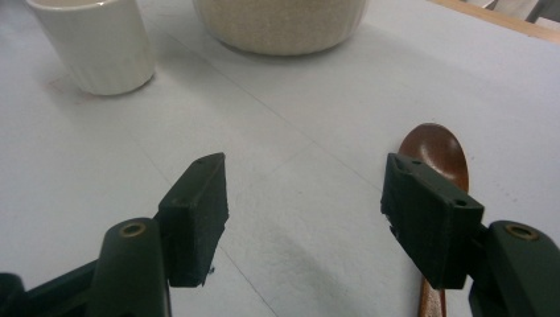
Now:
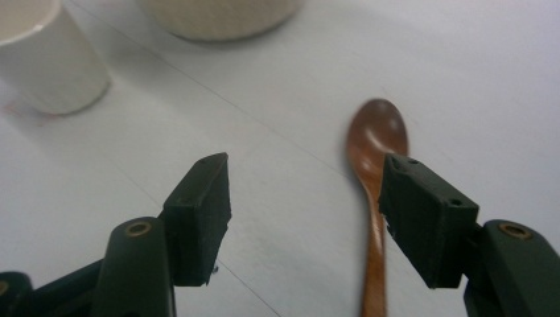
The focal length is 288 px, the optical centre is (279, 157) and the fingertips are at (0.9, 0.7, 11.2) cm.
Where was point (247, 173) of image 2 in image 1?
[282, 180]
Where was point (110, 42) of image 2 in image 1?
[163, 44]
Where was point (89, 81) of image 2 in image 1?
[136, 67]
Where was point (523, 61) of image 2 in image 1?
out of view
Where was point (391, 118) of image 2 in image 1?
[447, 145]
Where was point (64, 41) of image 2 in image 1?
[123, 22]
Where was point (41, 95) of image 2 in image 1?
[88, 71]
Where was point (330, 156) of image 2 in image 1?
[376, 175]
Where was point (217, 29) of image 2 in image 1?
[270, 40]
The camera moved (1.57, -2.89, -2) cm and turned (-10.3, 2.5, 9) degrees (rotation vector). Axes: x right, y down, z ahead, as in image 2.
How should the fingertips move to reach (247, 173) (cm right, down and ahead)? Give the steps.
Match in image 1: (282, 180)
Lens distortion: small
Corrected for the turn = (282, 180) rotated by (10.3, -2.5, -9) degrees = (269, 129)
Disparity in y = 129 - 173 = -44 px
Pixels from centre = 129 - 157 = -28 px
Depth = (focal length × move down - pixels from centre × move ahead) / disparity = (288 × (-2.89) - (-28) × (-2)) / (-44) = (-832.32 - 56) / (-44) = -888.32 / (-44) = 20.2 cm
Right of the camera = (x - centre x) × depth / focal length = (247 - 279) × 20.2 / 288 = -2.2 cm
Down from the camera = (y - centre y) × depth / focal length = (173 - 157) × 20.2 / 288 = 1.1 cm
Offset = (right, down, depth) - fingertips = (-2.2, 1.1, 20.2) - (0.9, 0.7, 11.2) = (-3.1, 0.4, 9.0) cm
Would closing now pinch that exact spot? no
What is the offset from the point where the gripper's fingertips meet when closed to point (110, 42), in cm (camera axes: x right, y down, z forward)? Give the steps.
Match in image 1: (163, 44)
Lens distortion: small
Corrected for the turn = (163, 44) rotated by (10.3, -2.5, -9) degrees = (114, 0)
Disparity in y = 0 - 42 = -42 px
Pixels from centre = 0 - 157 = -157 px
Depth = (focal length × move down - pixels from centre × move ahead) / disparity = (288 × (-2.89) - (-157) × (-2)) / (-42) = (-832.32 - 314) / (-42) = -1146.32 / (-42) = 27.3 cm
Right of the camera ≈ -16.2 cm
Down from the camera ≈ -11.1 cm
Offset = (right, down, depth) - fingertips = (-16.2, -11.1, 27.3) - (0.9, 0.7, 11.2) = (-17.1, -11.8, 16.1) cm
Would closing now pinch that exact spot? no
